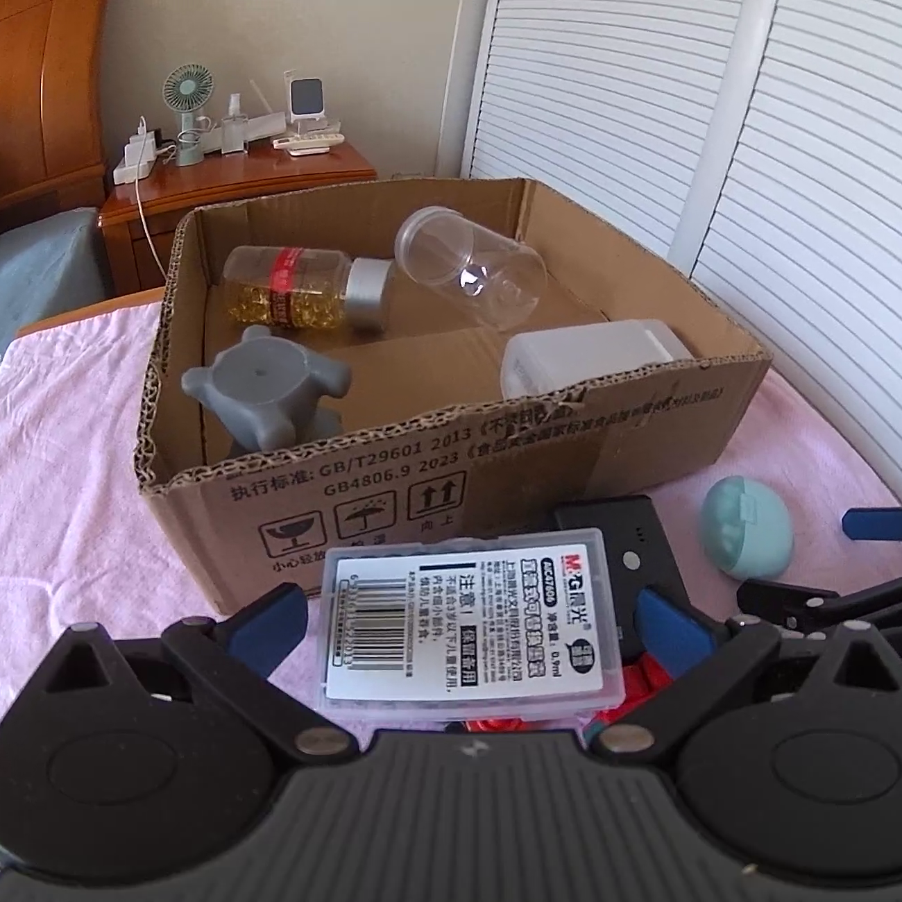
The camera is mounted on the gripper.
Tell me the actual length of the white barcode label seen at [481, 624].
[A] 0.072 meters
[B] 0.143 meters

[A]

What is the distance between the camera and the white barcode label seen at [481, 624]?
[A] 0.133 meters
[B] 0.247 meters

[A]

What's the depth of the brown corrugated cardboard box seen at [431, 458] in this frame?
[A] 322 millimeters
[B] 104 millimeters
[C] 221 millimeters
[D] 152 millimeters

[D]

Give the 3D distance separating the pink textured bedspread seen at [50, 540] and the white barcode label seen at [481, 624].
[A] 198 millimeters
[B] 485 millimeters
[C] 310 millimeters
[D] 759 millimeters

[A]

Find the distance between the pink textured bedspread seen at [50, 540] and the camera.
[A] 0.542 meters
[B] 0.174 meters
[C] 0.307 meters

[B]

